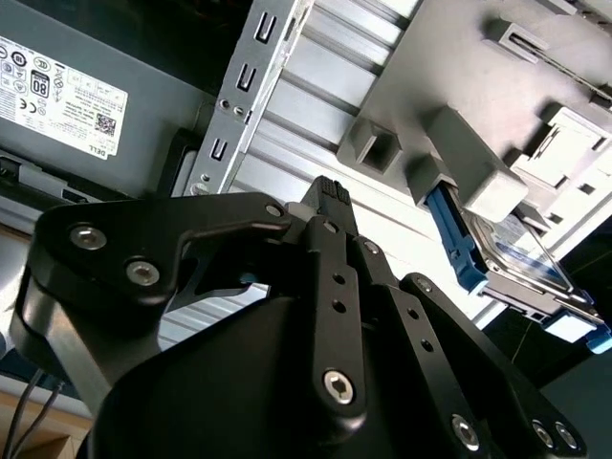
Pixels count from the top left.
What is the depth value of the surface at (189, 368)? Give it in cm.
Around 6.3 centimetres.
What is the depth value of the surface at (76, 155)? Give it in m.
Around 0.208 metres.
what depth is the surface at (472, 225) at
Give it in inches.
Around 11.0 inches.
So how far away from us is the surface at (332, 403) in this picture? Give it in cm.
Around 6.1 centimetres.
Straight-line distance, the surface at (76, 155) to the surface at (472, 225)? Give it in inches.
Around 10.4 inches.
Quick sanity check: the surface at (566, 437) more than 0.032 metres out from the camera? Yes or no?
Yes.
